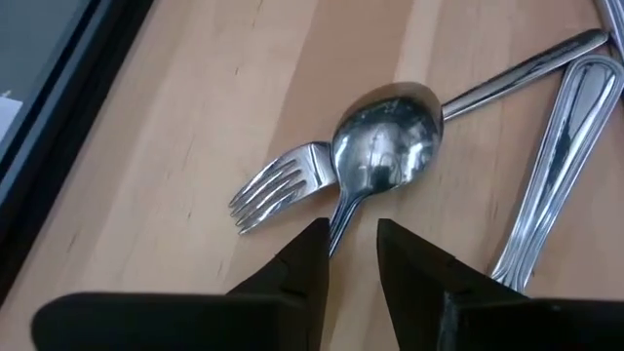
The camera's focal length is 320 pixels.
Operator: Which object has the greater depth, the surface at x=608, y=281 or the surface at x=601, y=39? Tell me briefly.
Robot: The surface at x=601, y=39, I'd say.
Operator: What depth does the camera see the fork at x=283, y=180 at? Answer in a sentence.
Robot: The depth is 12.8 centimeters.
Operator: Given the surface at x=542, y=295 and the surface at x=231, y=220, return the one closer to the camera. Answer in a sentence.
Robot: The surface at x=542, y=295 is the nearer one.
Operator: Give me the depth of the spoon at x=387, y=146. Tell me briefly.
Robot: Around 11.2 centimeters.
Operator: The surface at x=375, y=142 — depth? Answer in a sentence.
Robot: I'd say 11.3 centimeters.
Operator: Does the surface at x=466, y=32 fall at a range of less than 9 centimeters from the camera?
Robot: No
